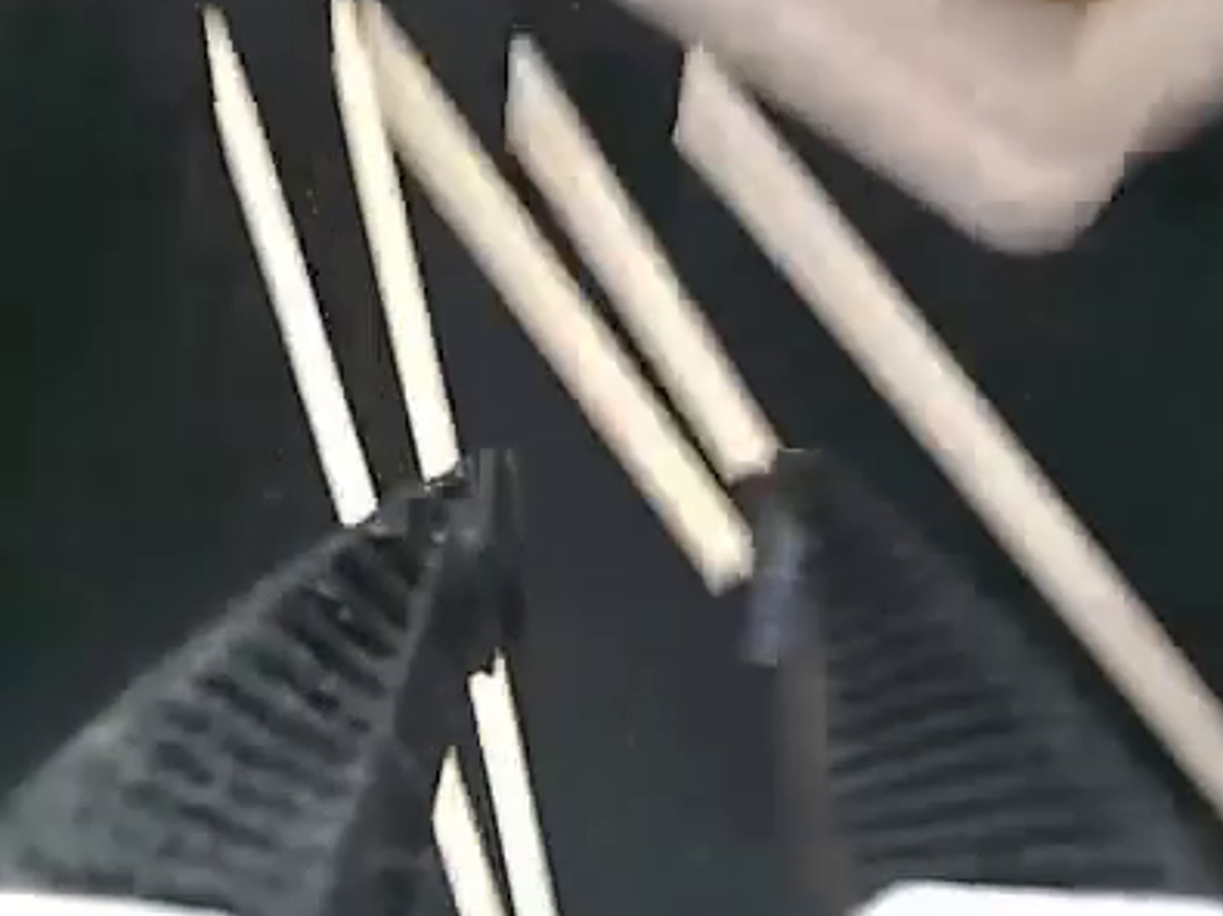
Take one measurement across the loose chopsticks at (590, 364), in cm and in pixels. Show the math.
Actual span ≈ 11.5 cm
Endpoints: (363, 39), (737, 574)
Span in pixels = sqrt((737 - 363)^2 + (574 - 39)^2) = 653 px
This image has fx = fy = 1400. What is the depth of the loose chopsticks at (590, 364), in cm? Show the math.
Depth = focal length * actual span / span in pixels = 1400 * 11.5 / 653 = 24.7 cm
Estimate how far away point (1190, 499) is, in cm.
24.8
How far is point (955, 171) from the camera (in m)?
0.254
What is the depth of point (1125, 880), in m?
0.083
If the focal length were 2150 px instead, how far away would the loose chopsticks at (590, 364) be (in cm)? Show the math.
Depth = focal length * actual span / span in pixels = 2150 * 11.5 / 653 = 37.9 cm
